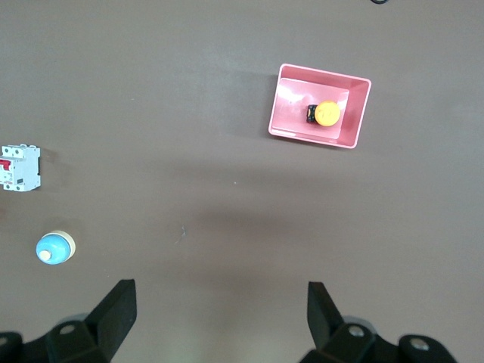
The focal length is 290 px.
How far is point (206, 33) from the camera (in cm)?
49.8
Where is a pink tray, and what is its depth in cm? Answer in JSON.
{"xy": [303, 86], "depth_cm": 51.6}
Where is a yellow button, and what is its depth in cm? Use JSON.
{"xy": [327, 113], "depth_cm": 44.7}
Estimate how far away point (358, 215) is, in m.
0.568
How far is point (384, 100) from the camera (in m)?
0.523
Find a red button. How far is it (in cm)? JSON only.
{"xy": [5, 162], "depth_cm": 47.5}
